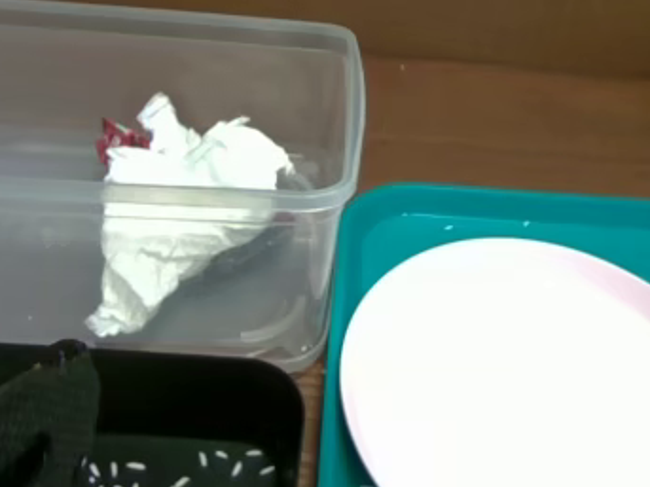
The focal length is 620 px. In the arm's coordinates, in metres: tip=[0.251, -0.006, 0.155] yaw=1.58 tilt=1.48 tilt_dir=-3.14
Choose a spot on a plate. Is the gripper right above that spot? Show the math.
Plate: pixel (520, 351)
Where the gripper would land: below the picture
Offset right in the picture: about 0.081 m
Offset up in the picture: about 0.144 m
Picture right, in the arm's axes = (cos(yaw), sin(yaw)) = (cos(1.58), sin(1.58)) = (-0.009, 1.000)
Picture up, in the arm's axes = (-sin(yaw), cos(yaw)) = (-1.000, -0.009)
Move = offset right * picture right + offset up * picture up = 0.081 * (-0.009, 1.000) + 0.144 * (-1.000, -0.009) = (-0.145, 0.080) m
New position = tip + move = (0.251, -0.006) + (-0.145, 0.080) = (0.106, 0.074) m
Distance to move = sqrt((-0.145)^2 + 0.080^2) = 0.166 m
Lined up (within 0.02 m)? 0.166 >= 0.02, so no
